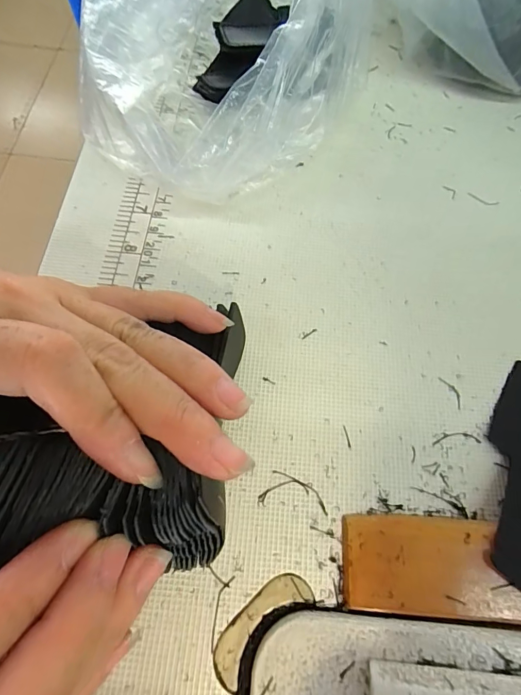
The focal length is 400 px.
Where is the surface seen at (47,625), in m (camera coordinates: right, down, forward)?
(-0.049, 0.064, 0.098)

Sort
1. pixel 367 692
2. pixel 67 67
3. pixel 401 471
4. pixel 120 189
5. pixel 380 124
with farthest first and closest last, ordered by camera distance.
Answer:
pixel 67 67, pixel 380 124, pixel 120 189, pixel 401 471, pixel 367 692

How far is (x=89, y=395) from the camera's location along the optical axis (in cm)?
10.8

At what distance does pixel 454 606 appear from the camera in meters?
0.146

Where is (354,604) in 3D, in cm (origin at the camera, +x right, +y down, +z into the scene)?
(3.4, 9.3, 15.1)

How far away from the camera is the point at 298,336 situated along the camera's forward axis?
19.1 cm

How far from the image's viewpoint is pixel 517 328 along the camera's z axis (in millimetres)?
195

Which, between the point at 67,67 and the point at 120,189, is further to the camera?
the point at 67,67

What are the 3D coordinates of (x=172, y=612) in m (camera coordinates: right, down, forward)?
(-0.031, 0.095, 0.152)

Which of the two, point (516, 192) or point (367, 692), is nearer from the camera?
point (367, 692)

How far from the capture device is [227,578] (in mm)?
155

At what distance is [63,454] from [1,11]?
6.180 ft

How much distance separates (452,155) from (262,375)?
178 millimetres

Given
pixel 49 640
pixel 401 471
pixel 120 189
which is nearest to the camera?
pixel 49 640

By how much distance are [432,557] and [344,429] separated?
0.055 m

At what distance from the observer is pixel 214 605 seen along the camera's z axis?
0.500 ft

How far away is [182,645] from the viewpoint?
0.487 feet

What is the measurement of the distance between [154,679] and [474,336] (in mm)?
190

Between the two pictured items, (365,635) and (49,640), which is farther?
(365,635)

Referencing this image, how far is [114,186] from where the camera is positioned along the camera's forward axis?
0.213 metres

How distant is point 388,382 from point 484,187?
0.135m

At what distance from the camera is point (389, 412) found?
17.9 centimetres
